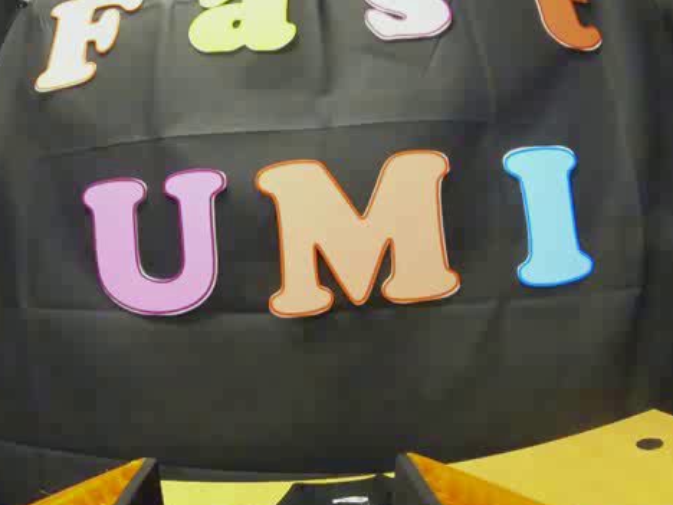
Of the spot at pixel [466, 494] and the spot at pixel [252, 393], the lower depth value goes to the spot at pixel [466, 494].
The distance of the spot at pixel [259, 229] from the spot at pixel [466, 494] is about 70 cm.
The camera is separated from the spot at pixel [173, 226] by 79 cm.
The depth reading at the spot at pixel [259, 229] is 78 cm.
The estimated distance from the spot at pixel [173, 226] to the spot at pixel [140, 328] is 22 cm.
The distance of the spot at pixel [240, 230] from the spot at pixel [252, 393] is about 32 cm.
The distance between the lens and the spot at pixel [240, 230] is 78 cm.
